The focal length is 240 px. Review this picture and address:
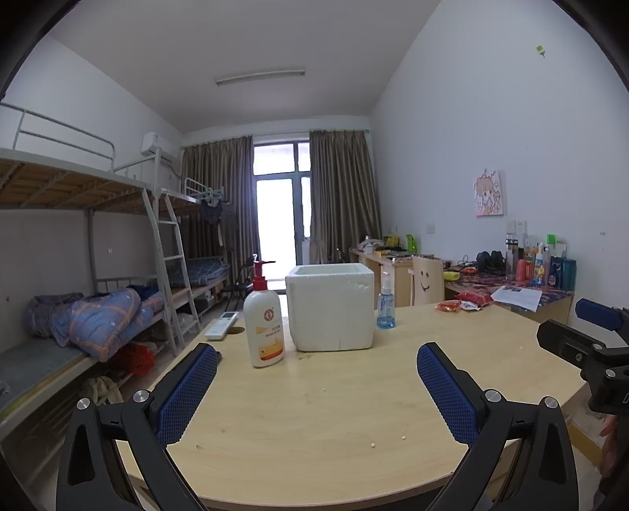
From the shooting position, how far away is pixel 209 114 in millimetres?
2971

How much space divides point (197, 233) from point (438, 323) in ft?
12.79

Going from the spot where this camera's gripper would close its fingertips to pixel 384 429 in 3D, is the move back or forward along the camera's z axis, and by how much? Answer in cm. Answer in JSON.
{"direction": "forward", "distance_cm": 11.6}

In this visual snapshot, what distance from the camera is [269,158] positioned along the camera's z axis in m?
3.71

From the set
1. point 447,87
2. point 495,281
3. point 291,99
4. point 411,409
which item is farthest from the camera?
point 291,99

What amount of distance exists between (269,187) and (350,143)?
154.2 centimetres

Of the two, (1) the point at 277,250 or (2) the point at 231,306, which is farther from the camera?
(1) the point at 277,250

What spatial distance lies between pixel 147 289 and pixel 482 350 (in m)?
2.10

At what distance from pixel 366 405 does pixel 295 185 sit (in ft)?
12.71

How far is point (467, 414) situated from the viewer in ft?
0.20

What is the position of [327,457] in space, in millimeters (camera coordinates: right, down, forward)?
(12, 202, 210)

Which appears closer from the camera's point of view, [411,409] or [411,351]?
[411,409]

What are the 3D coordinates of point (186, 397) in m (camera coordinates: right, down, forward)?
(-0.051, 0.049, 0.076)

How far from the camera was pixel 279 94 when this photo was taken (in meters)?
2.77

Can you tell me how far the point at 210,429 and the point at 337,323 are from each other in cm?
30.3

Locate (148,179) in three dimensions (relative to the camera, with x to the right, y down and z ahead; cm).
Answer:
(-236.2, -132.1, 261.1)

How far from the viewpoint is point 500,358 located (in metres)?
0.35

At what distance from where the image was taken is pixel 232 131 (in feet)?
11.35

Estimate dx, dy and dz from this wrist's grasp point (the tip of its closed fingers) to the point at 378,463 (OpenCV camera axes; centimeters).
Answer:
(6.7, 16.7, 6.3)

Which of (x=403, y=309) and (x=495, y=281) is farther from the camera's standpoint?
(x=495, y=281)

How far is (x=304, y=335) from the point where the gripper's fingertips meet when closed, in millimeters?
353

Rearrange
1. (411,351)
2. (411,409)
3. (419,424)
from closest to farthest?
(419,424) < (411,409) < (411,351)

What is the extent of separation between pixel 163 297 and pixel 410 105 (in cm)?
309.4

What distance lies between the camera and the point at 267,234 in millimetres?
3889

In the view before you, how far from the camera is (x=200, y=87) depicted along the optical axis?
2.22 metres

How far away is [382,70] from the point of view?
218.9cm

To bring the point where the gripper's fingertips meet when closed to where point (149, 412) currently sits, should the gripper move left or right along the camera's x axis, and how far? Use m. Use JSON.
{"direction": "left", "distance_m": 0.057}
